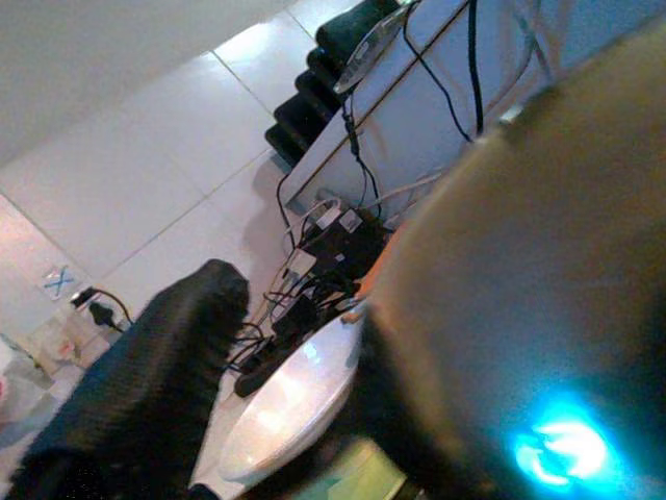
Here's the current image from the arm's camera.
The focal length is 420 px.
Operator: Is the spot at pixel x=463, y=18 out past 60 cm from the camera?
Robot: No.
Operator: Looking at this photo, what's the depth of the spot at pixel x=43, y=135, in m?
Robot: Roughly 0.805 m.
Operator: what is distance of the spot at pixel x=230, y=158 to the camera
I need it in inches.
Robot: Roughly 37.0 in.
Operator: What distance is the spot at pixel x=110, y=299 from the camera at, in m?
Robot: Roughly 0.763 m.
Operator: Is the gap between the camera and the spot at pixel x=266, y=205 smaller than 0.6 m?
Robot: No.
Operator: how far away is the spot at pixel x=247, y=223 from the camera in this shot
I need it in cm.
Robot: Roughly 91.7 cm.
